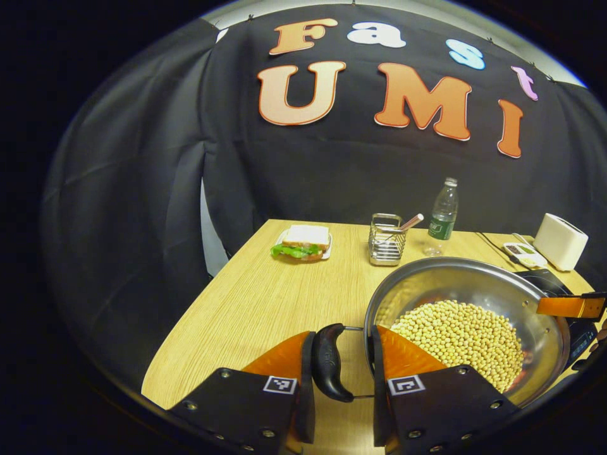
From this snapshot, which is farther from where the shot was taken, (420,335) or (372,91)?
(372,91)

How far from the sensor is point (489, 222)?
23.19 inches

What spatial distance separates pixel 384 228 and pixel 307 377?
0.385 meters

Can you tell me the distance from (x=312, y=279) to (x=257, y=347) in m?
0.195

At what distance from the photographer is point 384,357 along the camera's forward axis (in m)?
0.082

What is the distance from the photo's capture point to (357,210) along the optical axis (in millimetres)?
732

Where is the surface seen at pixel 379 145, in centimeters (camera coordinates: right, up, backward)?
(24.8, 32.4, -60.2)

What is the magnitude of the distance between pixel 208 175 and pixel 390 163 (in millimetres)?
665

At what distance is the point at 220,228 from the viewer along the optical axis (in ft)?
2.555

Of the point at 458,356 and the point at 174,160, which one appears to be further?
the point at 174,160

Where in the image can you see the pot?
(465,316)

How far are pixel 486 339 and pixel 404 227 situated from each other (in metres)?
0.301

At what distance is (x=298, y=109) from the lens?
0.594 m

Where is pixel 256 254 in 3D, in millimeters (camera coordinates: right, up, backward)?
(-116, -74, -479)

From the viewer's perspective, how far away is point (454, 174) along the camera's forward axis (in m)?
0.574

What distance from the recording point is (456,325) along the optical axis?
174 millimetres

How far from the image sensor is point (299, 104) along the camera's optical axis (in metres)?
0.583

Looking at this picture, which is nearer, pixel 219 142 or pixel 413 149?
pixel 413 149
